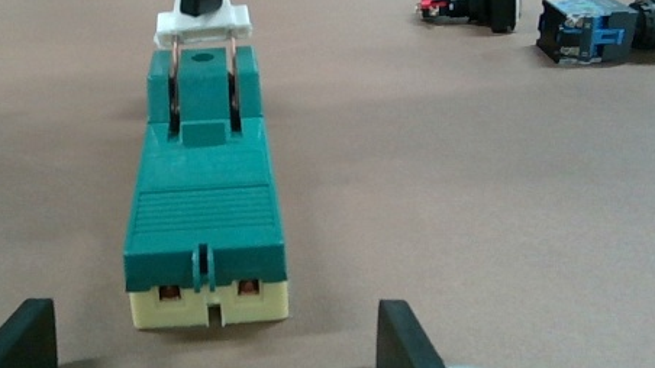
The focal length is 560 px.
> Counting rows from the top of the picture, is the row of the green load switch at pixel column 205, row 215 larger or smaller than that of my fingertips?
Smaller.
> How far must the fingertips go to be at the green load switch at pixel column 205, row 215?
3.6 centimetres.
